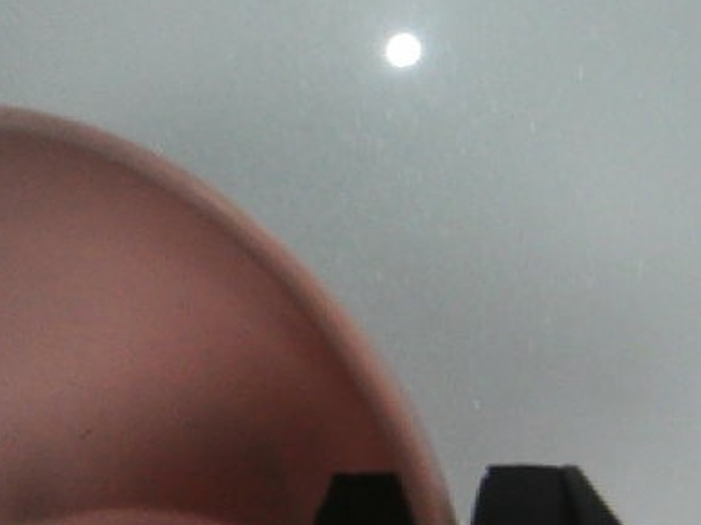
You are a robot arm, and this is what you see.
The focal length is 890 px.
Could you check which is nearer to the camera, point (x=69, y=366) or point (x=587, y=436)?
Answer: Point (x=69, y=366).
Ranking point (x=300, y=371) and point (x=605, y=120) by distance from the camera, which comes out farther?
Answer: Point (x=605, y=120).
Can you tell how far point (x=340, y=124) is from the camera?
Answer: 30.0 cm.
Point (x=340, y=124) is how far from point (x=69, y=366)?
Answer: 16.1 cm.
Please tell me the depth of point (x=171, y=460) as seen from the camera.
Answer: 16.1 cm.
